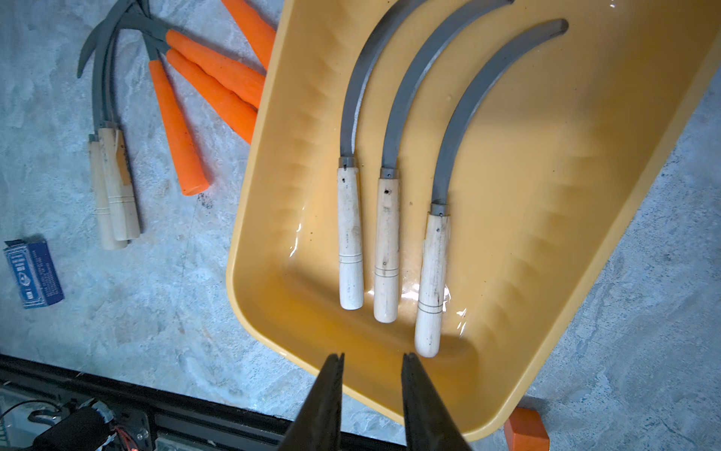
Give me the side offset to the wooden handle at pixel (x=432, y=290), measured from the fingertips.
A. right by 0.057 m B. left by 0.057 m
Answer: A. right by 0.057 m
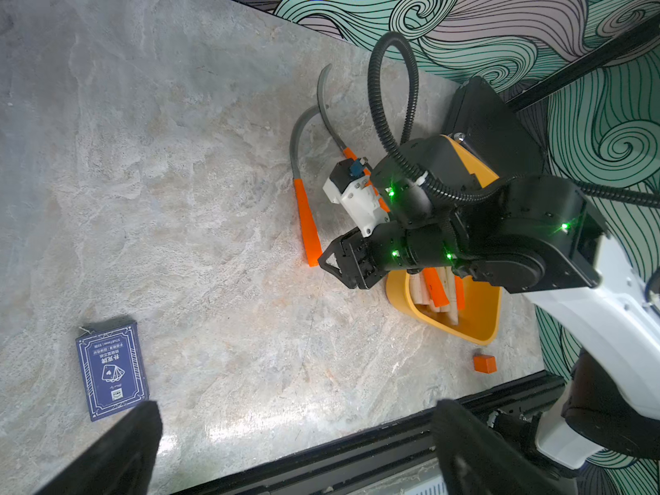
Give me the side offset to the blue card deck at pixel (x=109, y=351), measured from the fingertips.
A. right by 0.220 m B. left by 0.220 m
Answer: B. left by 0.220 m
